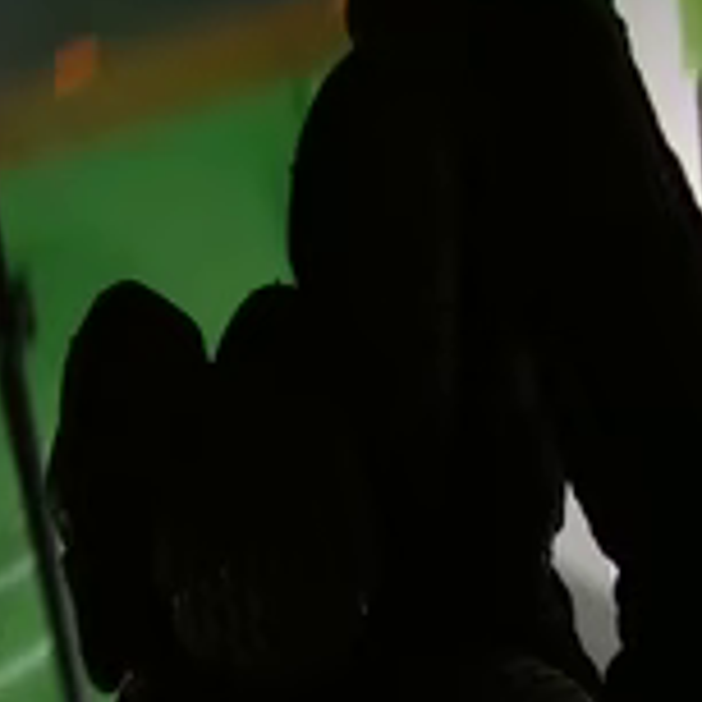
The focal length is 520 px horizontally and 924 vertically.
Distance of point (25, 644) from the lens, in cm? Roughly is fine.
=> It's 112 cm away.
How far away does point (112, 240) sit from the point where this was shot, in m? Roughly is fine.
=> Roughly 1.13 m from the viewpoint.
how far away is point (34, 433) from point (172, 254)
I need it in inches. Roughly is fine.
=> Around 33 in, point to point.
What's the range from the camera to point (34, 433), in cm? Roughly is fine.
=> 38 cm or so.
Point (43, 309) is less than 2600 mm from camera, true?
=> Yes
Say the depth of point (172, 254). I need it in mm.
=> Estimated at 1199 mm.
